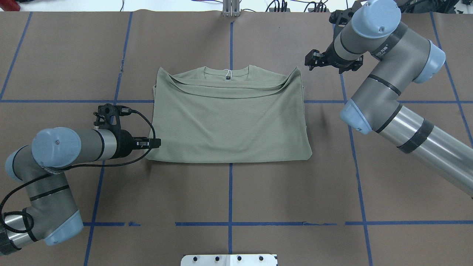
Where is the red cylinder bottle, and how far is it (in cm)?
(7, 5), 112.2 cm
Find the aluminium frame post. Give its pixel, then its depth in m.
(231, 8), 0.991 m
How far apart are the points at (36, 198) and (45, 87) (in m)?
0.538
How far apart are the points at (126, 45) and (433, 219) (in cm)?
117.8
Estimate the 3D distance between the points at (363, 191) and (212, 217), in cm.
46.8
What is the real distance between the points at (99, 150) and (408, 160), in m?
0.893
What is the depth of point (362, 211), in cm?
77.4
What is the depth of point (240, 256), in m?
0.712
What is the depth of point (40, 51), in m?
0.971
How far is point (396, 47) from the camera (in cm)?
50.3
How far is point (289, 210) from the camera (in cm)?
77.5
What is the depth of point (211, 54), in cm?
97.2
